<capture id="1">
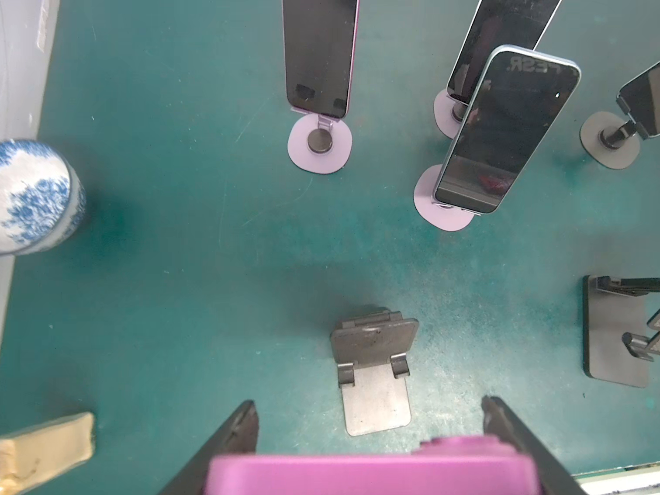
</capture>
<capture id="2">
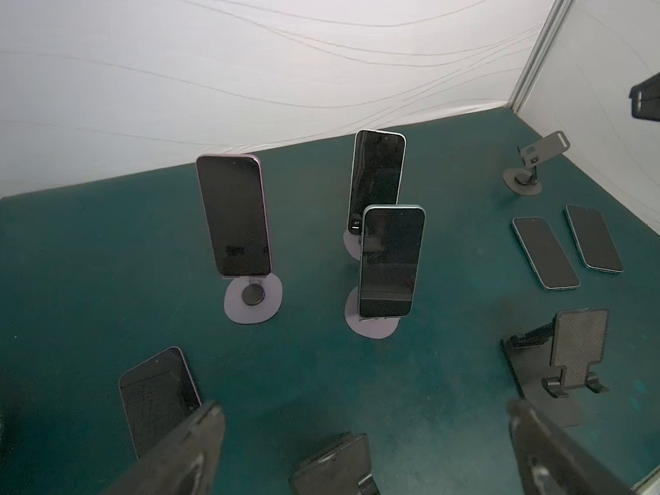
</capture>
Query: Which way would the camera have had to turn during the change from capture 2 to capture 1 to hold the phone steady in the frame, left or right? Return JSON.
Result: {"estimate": "right"}
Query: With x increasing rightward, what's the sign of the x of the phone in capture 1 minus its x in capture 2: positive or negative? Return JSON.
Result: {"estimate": "positive"}
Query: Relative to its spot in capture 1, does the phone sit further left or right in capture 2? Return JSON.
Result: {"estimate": "left"}
